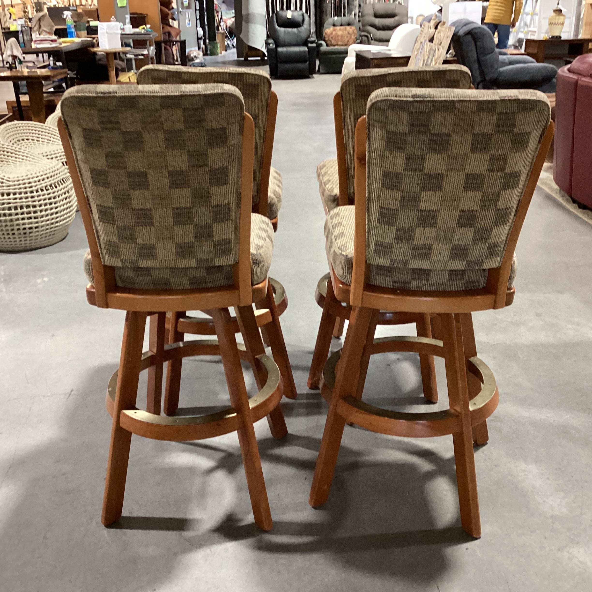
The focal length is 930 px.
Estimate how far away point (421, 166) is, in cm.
209.5
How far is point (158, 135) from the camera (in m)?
2.054
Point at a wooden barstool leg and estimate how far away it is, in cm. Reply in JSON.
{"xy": [466, 430], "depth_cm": 240.5}
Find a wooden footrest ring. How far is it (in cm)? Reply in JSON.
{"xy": [197, 421], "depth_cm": 238.4}
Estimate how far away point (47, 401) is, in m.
3.034
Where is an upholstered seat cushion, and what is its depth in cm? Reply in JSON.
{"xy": [392, 275], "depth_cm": 227.8}
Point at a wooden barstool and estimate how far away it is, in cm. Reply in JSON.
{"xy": [430, 251], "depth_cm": 221.2}
